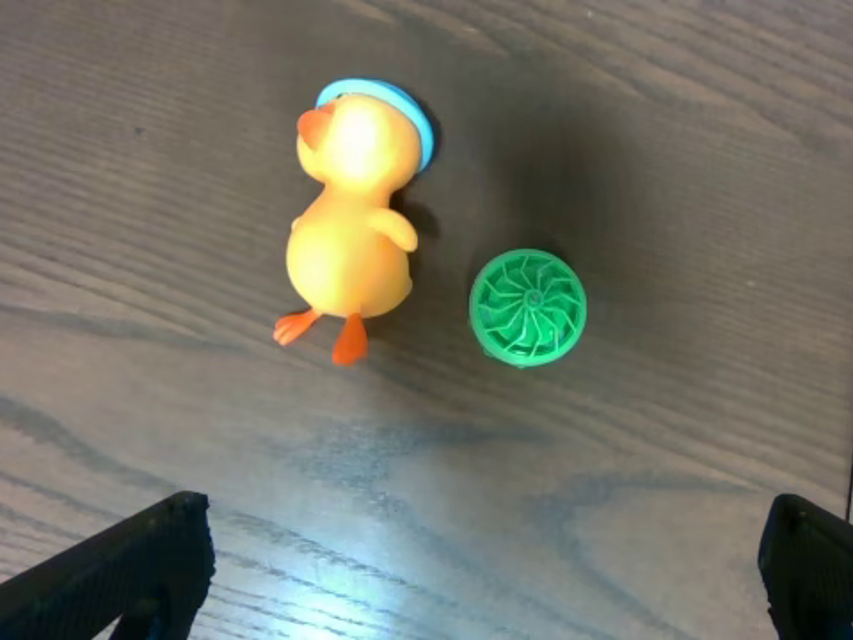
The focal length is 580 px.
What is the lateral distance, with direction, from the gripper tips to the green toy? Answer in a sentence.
Compared with the fingertips, the green toy sits off to the side by 2.2 centimetres to the right.
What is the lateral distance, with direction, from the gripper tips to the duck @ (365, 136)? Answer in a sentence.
Compared with the fingertips, the duck sits off to the side by 4.6 centimetres to the left.
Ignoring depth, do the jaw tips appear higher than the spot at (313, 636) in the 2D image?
Yes.
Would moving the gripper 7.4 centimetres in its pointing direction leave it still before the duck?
yes
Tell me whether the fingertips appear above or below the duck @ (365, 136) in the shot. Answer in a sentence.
The fingertips appear below the duck @ (365, 136) in the shot.
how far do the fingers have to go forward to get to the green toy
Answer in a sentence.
The forward distance from the fingertips along the gripper's axis to the green toy is 15.8 centimetres.
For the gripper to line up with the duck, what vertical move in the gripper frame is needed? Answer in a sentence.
According to the wrist camera, the duck sits relative to the claw's center line at 3.7 centimetres up.
